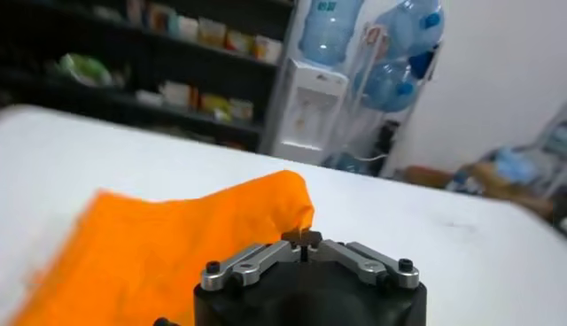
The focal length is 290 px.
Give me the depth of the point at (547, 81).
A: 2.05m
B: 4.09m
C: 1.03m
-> A
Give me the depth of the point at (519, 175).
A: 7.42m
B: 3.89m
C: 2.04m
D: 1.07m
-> C
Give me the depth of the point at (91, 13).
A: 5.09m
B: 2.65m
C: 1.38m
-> C
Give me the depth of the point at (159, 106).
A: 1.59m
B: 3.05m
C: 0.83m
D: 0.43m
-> A
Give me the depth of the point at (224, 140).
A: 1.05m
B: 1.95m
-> B
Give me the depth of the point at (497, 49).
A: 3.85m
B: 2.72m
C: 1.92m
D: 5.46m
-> C
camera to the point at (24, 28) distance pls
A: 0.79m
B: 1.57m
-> B
